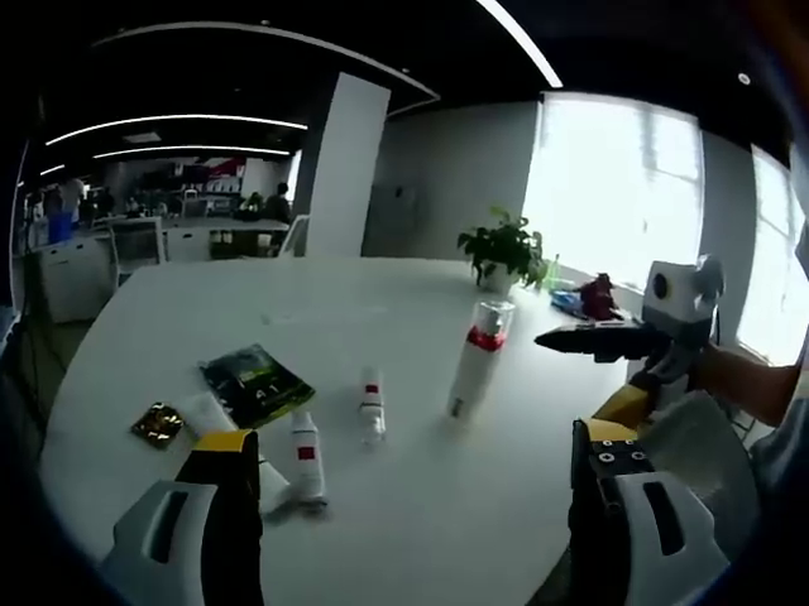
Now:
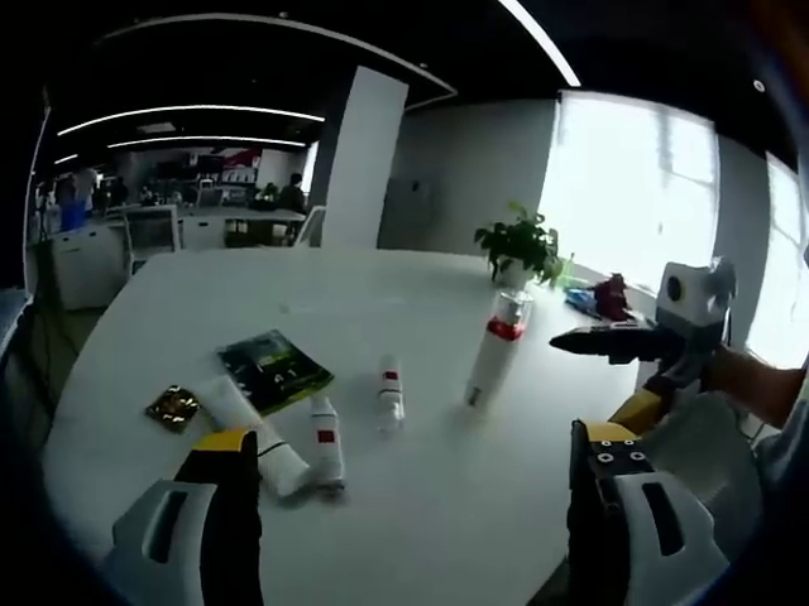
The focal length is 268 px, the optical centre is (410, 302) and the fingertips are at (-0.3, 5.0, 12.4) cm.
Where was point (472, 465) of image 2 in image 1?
[456, 475]
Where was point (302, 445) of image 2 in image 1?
[283, 462]
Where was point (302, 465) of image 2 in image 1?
[283, 482]
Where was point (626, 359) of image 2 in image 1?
[612, 357]
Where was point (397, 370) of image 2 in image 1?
[378, 383]
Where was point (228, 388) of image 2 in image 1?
[210, 404]
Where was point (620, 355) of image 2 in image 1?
[605, 353]
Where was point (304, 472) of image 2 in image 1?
[284, 489]
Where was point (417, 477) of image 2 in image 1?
[400, 490]
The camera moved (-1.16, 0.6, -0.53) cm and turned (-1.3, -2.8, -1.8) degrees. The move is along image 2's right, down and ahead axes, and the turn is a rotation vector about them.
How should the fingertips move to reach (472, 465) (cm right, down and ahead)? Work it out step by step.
In image 1: (456, 475)
Lens distortion: too large to triangulate
Depth by eye ≈ 24.1 cm
Right of the camera ≈ 6.6 cm
Down from the camera ≈ 17.4 cm
Offset = (right, down, depth) - fingertips = (6.6, 17.4, 24.1) - (-0.3, 5.0, 12.4) = (6.9, 12.4, 11.7) cm
Between the fingers? no
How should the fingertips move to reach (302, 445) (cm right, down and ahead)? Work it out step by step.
In image 1: (283, 462)
Lens distortion: too large to triangulate
Depth by eye ≈ 22.8 cm
Right of the camera ≈ -10.9 cm
Down from the camera ≈ 14.5 cm
Offset = (right, down, depth) - fingertips = (-10.9, 14.5, 22.8) - (-0.3, 5.0, 12.4) = (-10.6, 9.5, 10.4) cm
Between the fingers? no
